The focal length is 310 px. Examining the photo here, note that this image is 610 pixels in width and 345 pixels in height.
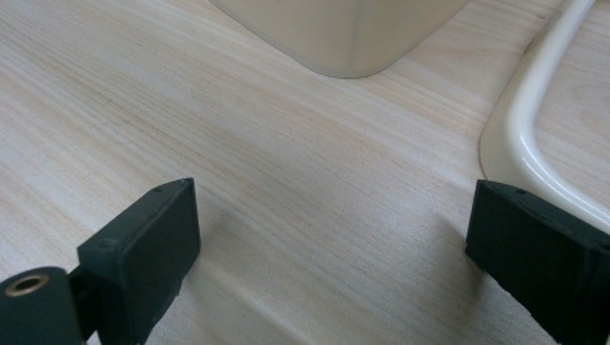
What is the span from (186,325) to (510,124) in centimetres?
11.8

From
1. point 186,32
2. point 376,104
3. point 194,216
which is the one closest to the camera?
point 194,216

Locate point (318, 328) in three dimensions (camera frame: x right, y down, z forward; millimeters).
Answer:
(4, 44, 88)

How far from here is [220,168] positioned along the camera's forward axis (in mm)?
112

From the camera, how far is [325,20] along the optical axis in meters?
0.120

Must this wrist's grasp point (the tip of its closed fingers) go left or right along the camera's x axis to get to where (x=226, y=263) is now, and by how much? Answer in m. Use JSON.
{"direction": "left", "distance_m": 0.033}

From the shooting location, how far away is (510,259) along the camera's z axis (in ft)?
0.242

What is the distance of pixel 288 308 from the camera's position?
9.1 cm

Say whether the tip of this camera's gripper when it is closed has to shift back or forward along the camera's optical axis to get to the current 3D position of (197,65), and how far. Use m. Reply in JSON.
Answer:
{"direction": "forward", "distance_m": 0.025}

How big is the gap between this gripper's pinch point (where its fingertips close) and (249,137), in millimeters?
37

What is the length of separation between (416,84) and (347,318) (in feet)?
0.316

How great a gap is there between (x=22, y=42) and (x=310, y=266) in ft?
0.551

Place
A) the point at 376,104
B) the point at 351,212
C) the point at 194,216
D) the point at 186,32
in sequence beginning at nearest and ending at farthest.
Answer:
the point at 194,216, the point at 351,212, the point at 376,104, the point at 186,32

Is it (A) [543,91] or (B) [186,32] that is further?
(B) [186,32]

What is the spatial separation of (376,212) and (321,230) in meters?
0.020

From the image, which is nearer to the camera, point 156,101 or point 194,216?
point 194,216

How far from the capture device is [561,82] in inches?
5.15

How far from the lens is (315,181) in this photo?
0.110 metres

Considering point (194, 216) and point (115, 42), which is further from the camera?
point (115, 42)

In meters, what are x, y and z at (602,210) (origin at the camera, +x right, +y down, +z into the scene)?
(0.083, 0.010, 0.086)

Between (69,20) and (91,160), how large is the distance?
0.088 meters

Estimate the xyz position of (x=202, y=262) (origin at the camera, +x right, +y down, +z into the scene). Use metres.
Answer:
(-0.032, 0.028, 0.097)

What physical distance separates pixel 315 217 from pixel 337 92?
0.055 meters

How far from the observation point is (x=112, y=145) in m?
0.117

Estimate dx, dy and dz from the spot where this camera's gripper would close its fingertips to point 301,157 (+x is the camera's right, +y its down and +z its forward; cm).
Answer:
(-1.0, -1.4, 0.2)

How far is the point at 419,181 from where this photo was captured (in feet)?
0.361

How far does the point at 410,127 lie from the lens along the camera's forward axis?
0.397ft
